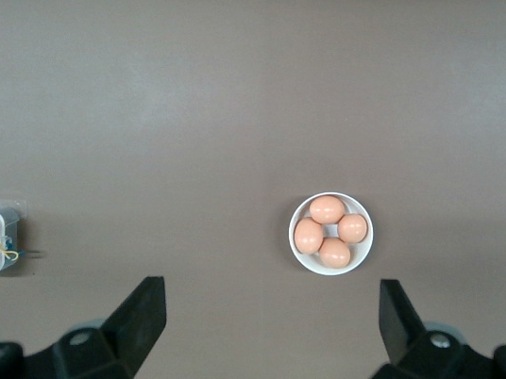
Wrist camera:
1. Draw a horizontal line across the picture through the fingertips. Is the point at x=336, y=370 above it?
no
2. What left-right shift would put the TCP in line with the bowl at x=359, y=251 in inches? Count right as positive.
4.0
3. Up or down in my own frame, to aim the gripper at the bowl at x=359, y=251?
down
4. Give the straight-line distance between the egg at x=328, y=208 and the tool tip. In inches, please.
14.2
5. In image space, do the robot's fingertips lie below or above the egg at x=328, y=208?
below
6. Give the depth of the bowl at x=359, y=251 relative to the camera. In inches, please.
20.8
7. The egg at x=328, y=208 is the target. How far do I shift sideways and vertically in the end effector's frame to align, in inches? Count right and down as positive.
(2.1, 2.3)
